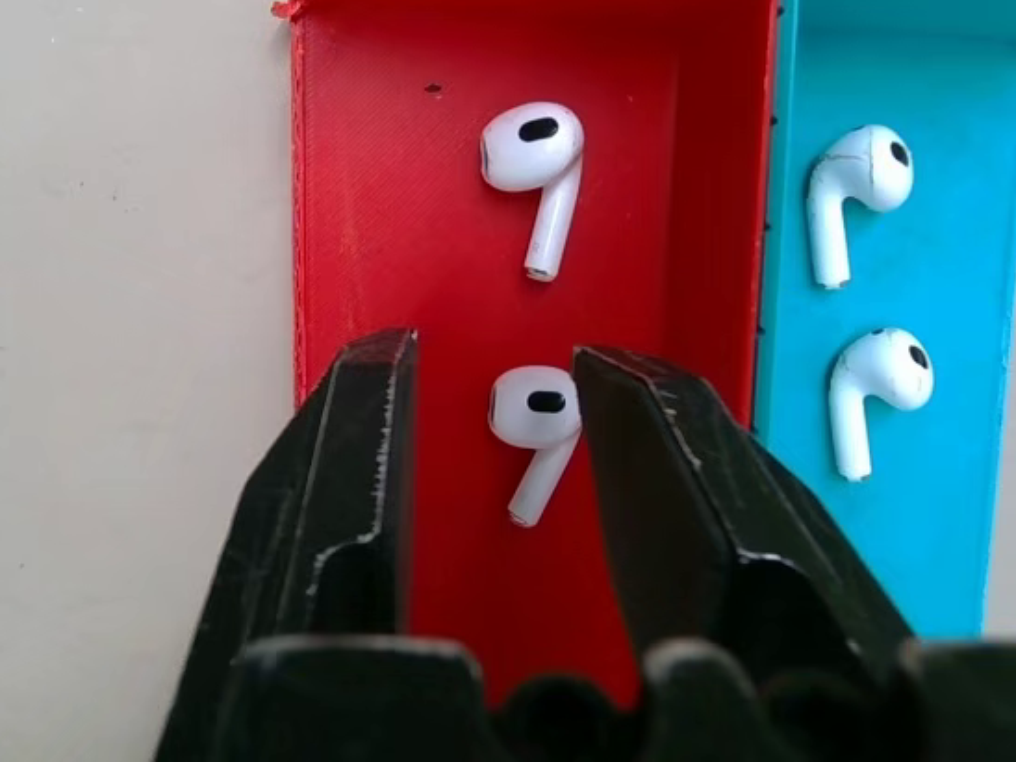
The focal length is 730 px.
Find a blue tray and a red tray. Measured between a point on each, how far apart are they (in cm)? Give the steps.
Blue tray: pixel (922, 49), depth: about 13.8 cm
Red tray: pixel (427, 30), depth: about 13.1 cm
Difference in the image plane: about 9.5 cm
Depth difference = 13.8 - 13.1 = 0.7 cm
Distance = sqrt(difference in the image plane^2 + depth difference^2) = sqrt(9.5^2 + 0.7^2) = 9.5 cm
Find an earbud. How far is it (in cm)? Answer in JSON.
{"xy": [864, 167], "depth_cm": 13.2}
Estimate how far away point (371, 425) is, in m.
0.070
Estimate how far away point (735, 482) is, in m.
0.066
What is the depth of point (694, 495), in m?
0.065
